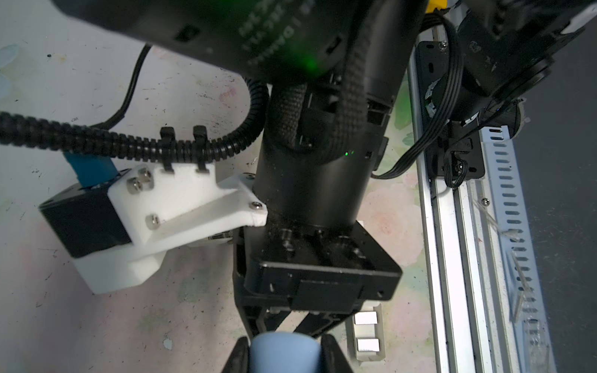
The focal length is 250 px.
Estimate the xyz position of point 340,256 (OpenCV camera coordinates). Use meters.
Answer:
(0.018, 0.029, 0.109)

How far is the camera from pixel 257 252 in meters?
0.097

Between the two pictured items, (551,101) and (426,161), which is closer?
(426,161)

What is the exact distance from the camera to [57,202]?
100mm

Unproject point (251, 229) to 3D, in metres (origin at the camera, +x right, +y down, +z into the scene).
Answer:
(-0.021, 0.018, 0.108)

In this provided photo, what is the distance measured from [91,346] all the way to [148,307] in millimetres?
71

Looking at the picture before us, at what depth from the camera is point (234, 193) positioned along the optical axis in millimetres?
120

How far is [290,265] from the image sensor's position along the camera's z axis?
98 millimetres

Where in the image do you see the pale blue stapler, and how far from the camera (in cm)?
(284, 371), 7.7 cm

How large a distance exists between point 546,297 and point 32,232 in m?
0.636

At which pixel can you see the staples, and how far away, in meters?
(366,319), 0.286 meters

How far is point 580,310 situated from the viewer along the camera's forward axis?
312mm

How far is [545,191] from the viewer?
352 millimetres

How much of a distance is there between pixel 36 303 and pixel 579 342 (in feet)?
2.091

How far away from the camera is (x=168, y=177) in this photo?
0.110m

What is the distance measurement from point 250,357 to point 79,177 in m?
0.100

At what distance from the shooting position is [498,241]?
1.078 feet

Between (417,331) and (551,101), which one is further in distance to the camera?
(551,101)

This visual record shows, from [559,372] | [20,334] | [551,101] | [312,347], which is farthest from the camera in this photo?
[551,101]
